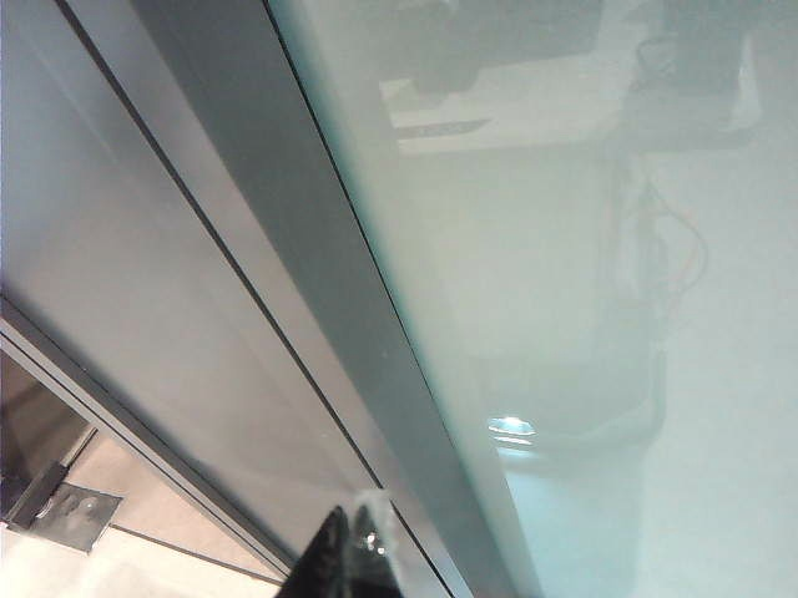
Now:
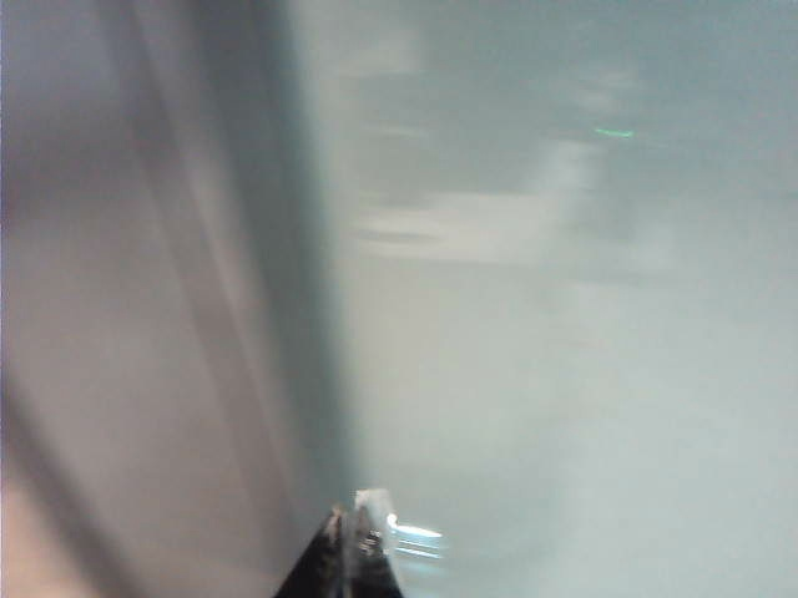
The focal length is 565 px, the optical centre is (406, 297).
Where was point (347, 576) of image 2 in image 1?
on the gripper
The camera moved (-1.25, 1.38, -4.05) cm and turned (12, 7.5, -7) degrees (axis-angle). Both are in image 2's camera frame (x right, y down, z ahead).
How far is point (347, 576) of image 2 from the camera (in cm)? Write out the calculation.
Match in image 1: it moves with the camera, so can't triangulate
Depth ≈ 8.2 cm
